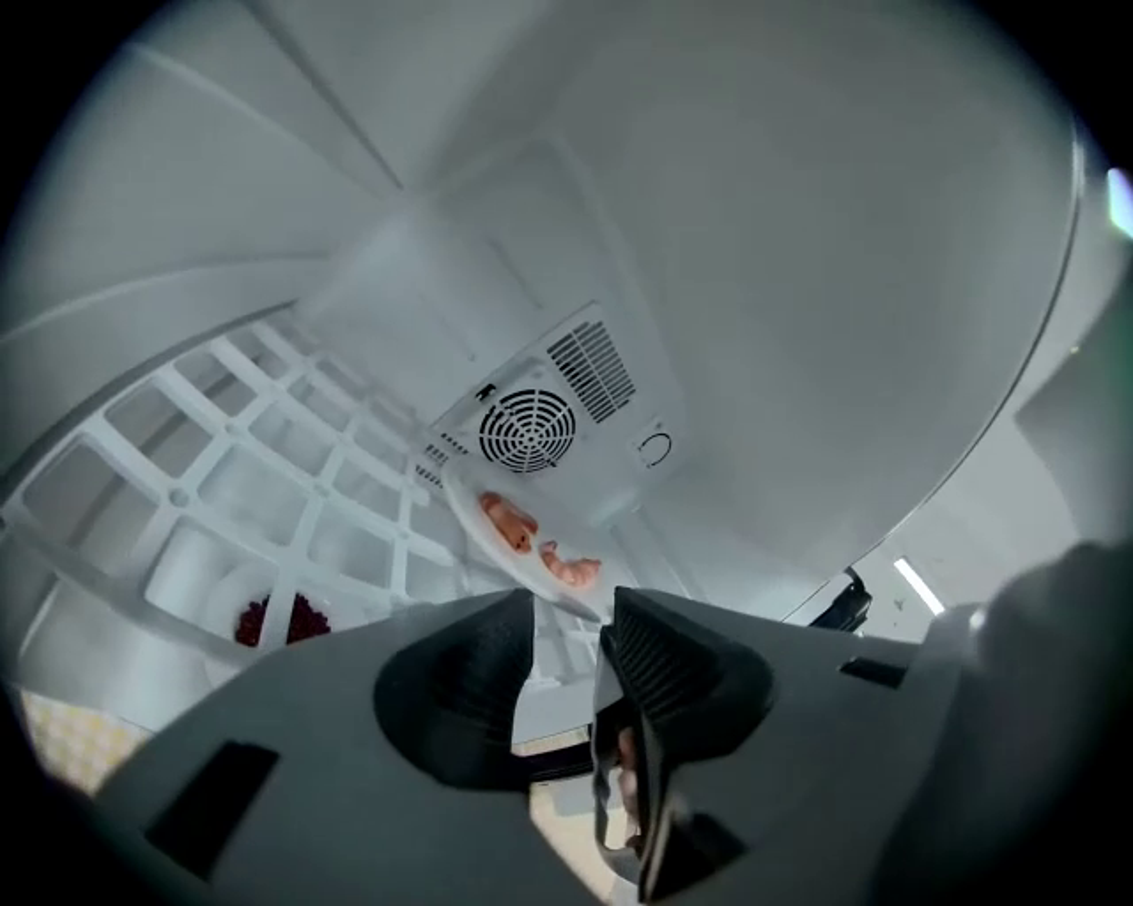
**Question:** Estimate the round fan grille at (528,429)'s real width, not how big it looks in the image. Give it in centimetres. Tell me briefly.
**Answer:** 7.8 cm wide.

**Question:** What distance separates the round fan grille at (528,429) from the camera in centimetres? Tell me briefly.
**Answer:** Depth: 20.8 cm.

